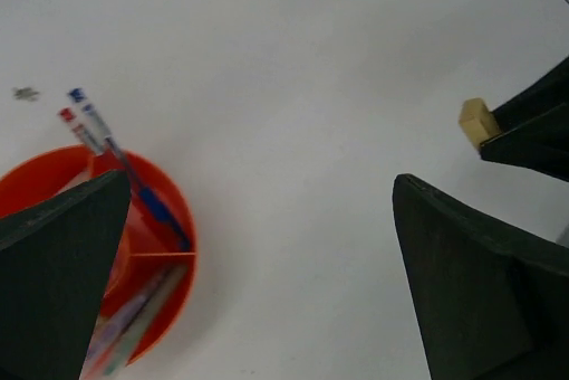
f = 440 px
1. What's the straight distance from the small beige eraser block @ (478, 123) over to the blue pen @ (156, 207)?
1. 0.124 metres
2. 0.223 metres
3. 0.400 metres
2
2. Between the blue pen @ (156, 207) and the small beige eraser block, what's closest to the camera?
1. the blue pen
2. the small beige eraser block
2
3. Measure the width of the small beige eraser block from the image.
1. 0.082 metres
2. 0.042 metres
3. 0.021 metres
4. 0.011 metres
3
